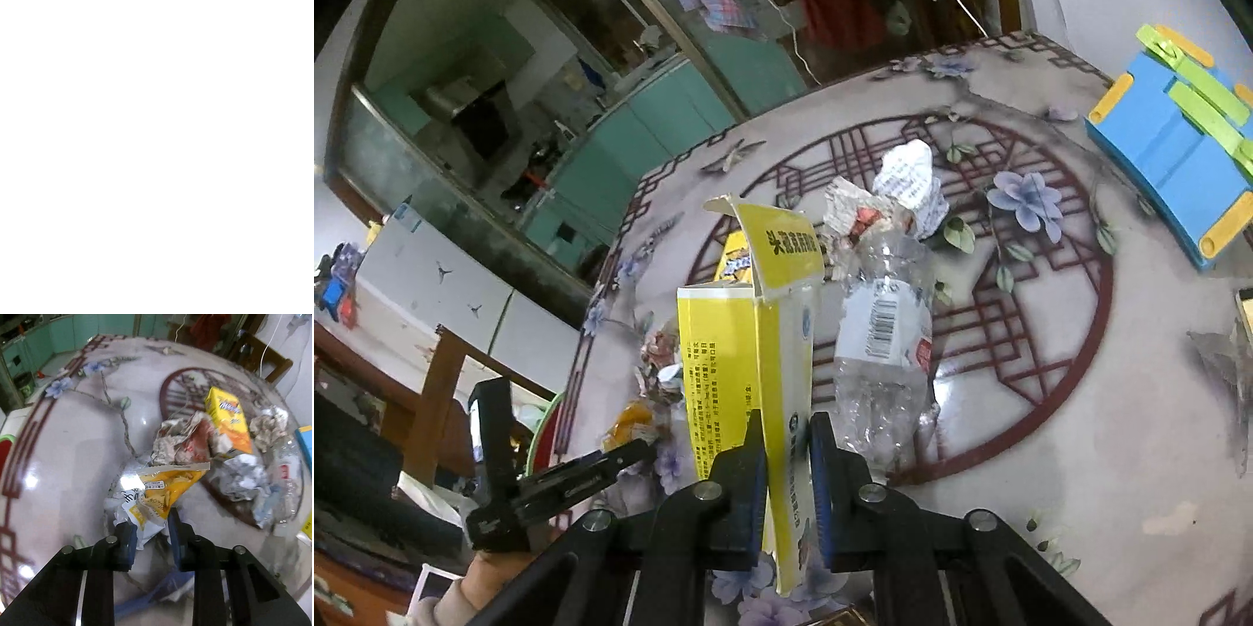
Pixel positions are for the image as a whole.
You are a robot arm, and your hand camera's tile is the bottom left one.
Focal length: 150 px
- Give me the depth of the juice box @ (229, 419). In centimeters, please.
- ~18.6 centimeters
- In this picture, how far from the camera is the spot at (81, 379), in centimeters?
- ~22.0 centimeters
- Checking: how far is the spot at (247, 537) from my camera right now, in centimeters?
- ~15.9 centimeters
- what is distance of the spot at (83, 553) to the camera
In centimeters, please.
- ~6.6 centimeters
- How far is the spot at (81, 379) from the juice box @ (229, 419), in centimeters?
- ~27.4 centimeters
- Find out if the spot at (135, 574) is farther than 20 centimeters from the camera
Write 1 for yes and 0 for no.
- 0
